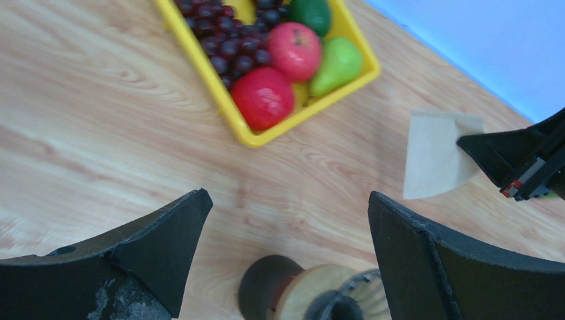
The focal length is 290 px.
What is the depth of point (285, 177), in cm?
39.9
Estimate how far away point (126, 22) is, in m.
0.35
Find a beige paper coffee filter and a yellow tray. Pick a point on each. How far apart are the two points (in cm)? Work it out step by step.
Beige paper coffee filter: pixel (442, 168), depth ≈ 36.6 cm
Yellow tray: pixel (254, 139), depth ≈ 32.3 cm
Difference across the image ≈ 23.7 cm
Depth difference = 36.6 - 32.3 = 4.3 cm
Straight-line distance = √(difference across the image² + depth difference²) = √(23.7² + 4.3²) = 24.1 cm
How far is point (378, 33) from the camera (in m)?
0.53
